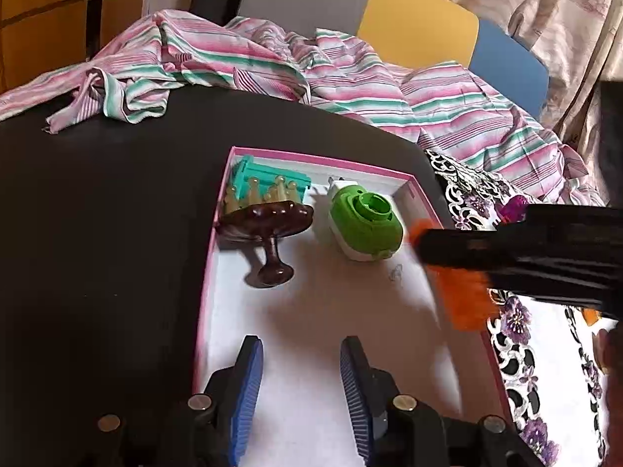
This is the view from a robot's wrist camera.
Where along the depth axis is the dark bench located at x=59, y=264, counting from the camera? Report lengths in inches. around 7in
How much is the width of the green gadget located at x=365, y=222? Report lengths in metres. around 0.05m
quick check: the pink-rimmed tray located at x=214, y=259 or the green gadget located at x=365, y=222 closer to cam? the pink-rimmed tray
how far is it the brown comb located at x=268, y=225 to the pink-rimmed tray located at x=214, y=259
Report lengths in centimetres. around 4cm
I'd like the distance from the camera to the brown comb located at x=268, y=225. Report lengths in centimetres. around 19cm
